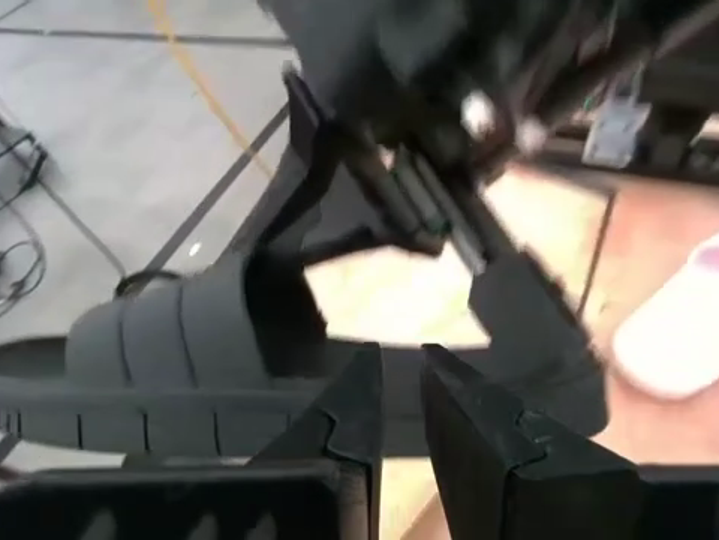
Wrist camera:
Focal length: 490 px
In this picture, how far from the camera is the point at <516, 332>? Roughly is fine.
I'd say 13 cm.
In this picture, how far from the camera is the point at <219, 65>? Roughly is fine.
I'd say 280 cm.
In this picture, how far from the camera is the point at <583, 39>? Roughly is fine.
I'd say 13 cm.
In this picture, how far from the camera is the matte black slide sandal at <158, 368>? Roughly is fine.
I'd say 16 cm.
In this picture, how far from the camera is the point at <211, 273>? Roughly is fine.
I'd say 17 cm.
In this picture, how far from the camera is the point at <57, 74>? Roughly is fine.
I'd say 317 cm.
